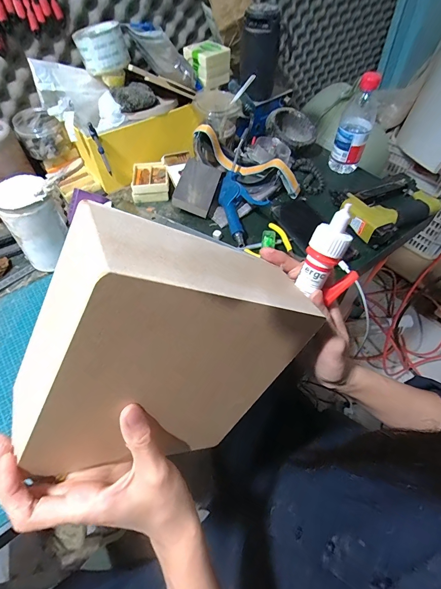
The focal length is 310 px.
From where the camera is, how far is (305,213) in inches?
23.17

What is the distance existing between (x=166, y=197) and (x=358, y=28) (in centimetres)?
98.9

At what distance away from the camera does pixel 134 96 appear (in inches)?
22.50

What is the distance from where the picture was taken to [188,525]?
0.858 feet

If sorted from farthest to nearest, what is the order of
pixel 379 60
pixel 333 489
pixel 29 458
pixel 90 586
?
pixel 379 60 → pixel 90 586 → pixel 333 489 → pixel 29 458

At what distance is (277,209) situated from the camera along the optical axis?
1.929ft

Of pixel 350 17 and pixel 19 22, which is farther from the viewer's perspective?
pixel 350 17

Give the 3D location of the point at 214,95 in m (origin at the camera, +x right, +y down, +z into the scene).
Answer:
(-0.013, -0.416, 0.660)

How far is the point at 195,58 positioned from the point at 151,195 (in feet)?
1.060

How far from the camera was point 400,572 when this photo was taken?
0.210 meters

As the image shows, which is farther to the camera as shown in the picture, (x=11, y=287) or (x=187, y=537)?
(x=11, y=287)

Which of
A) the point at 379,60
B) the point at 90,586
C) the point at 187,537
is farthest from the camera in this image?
the point at 379,60

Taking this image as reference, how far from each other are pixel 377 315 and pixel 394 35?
1046mm

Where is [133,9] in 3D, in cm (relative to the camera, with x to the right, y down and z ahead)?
(-17.3, -56.2, 62.3)

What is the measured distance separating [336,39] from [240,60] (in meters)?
0.573

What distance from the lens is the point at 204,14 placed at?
709mm

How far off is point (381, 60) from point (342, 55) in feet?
0.894

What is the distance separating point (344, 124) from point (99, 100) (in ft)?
1.590

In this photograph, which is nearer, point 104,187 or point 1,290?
point 1,290

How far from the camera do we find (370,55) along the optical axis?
1.160 meters

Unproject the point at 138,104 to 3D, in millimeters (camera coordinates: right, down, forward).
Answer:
(-151, -351, 582)

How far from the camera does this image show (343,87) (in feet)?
3.180

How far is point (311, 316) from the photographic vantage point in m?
0.252
